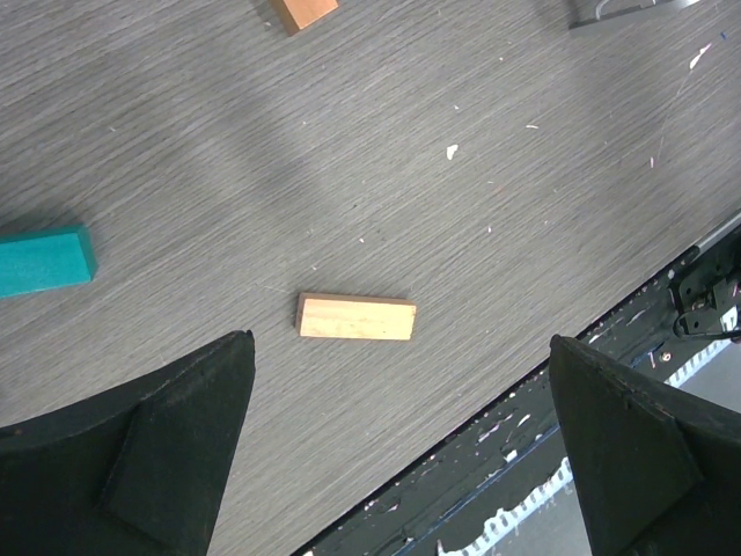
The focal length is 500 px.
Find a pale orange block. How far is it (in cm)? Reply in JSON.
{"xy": [356, 317], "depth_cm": 31.4}
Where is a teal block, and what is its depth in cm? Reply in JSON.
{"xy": [35, 261], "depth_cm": 22.8}
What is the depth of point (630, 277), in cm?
42.6
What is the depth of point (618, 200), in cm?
39.8
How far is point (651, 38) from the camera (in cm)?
36.9
